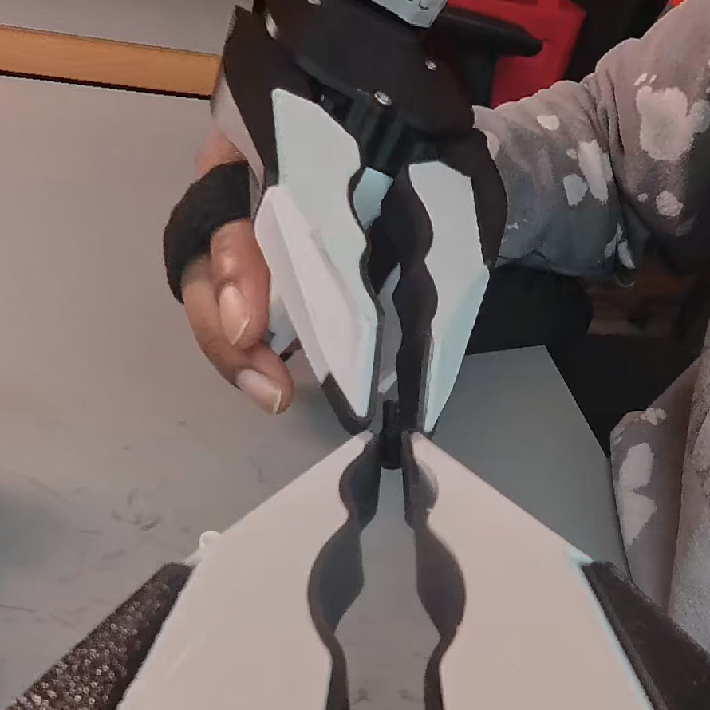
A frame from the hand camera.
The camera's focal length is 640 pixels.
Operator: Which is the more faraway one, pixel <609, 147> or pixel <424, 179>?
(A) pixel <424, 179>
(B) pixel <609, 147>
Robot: B
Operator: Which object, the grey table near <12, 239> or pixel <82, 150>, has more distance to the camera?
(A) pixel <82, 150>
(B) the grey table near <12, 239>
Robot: A
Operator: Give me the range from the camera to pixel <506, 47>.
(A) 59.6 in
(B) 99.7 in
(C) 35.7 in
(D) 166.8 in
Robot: C
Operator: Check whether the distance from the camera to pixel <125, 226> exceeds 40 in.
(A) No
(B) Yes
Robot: A
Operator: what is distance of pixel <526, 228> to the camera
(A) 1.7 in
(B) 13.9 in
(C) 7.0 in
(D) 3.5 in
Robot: B
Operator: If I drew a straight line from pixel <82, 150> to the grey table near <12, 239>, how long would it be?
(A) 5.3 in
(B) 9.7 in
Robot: A
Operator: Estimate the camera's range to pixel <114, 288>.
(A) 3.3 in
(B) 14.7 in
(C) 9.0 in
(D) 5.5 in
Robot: B
